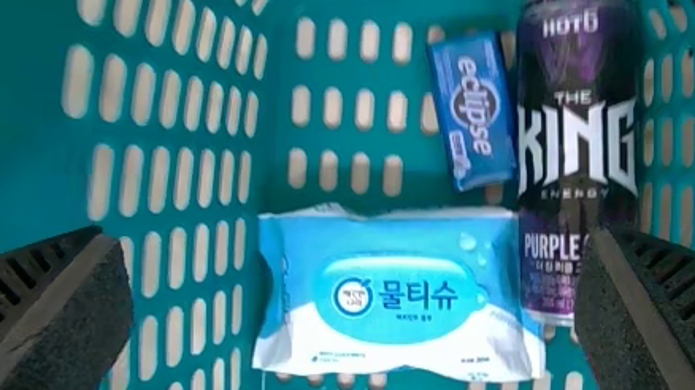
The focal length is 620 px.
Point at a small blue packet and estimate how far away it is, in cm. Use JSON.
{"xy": [468, 72], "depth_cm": 31.3}
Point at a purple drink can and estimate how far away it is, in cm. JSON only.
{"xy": [578, 32], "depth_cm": 27.7}
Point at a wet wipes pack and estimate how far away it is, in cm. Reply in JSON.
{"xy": [399, 290], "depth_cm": 30.0}
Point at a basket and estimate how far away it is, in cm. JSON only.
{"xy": [183, 13], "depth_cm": 24.6}
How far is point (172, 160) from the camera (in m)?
0.251
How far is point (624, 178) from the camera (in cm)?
27.7
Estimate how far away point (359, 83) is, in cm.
34.1
